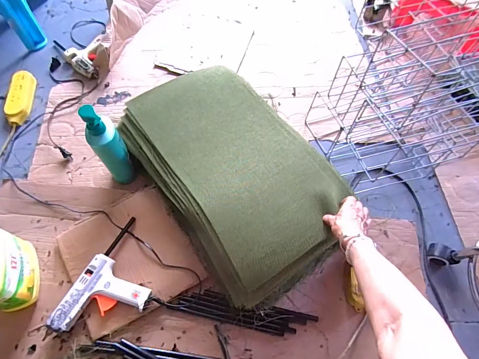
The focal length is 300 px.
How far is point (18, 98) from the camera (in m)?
0.929
